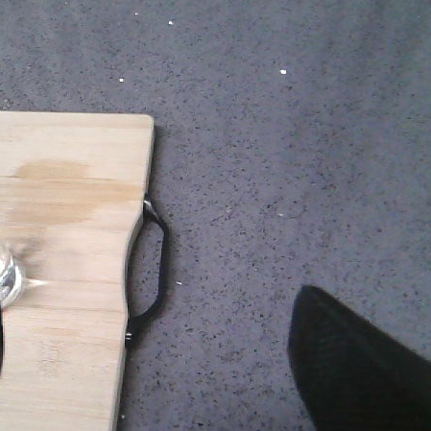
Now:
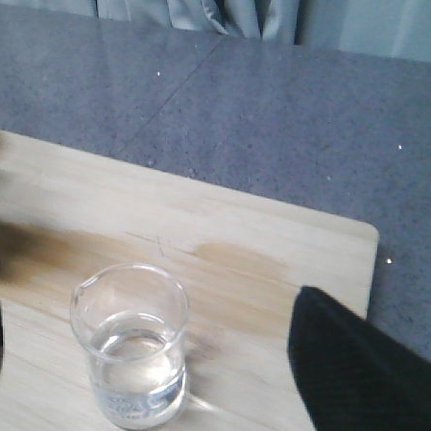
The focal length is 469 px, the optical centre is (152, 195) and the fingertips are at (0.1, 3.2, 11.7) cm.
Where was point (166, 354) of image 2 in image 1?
out of view
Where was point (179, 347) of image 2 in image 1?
[5, 249]
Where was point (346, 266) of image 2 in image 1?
[131, 153]
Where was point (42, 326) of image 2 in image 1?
out of view
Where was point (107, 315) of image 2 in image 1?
out of view
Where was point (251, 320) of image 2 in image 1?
[65, 213]
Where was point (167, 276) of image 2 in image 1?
out of view
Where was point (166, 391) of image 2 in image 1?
[3, 280]
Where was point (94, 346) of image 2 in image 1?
out of view
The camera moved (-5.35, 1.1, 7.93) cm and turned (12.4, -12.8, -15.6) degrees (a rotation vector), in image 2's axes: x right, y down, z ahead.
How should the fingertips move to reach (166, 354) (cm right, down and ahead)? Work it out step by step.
Same point in image 1: out of view, so can't triangulate
Depth by eye ≈ 19.2 cm
Right of the camera = (x - centre x) × depth / focal length = (166 - 152) × 19.2 / 469 = 0.6 cm
Down from the camera = (y - centre y) × depth / focal length = (354 - 195) × 19.2 / 469 = 6.5 cm
Offset = (right, down, depth) - fingertips = (0.6, 6.5, 19.2) - (0.1, 3.2, 11.7) = (0.5, 3.3, 7.5) cm
Between the fingers? no
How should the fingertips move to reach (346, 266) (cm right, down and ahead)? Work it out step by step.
Same point in image 1: (131, 153)
Lens distortion: small
Corrected for the turn = (131, 153) rotated by (-12.4, 12.8, 15.6) degrees = (234, 265)
Shift in x = 234 - 346 = -112 px
Pixels from centre = 234 - 152 = 82 px
Depth = (focal length × move right - pixels from centre × move ahead) / shift = (469 × (-5.35) - 82 × 7.93) / (-112) = (-2509.15 - 650.26) / (-112) = -3159.41 / (-112) = 28.2 cm
Right of the camera = (x - centre x) × depth / focal length = (346 - 152) × 28.2 / 469 = 11.7 cm
Down from the camera = (y - centre y) × depth / focal length = (266 - 195) × 28.2 / 469 = 4.3 cm
Offset = (right, down, depth) - fingertips = (11.7, 4.3, 28.2) - (0.1, 3.2, 11.7) = (11.6, 1.1, 16.5) cm
Between the fingers? no
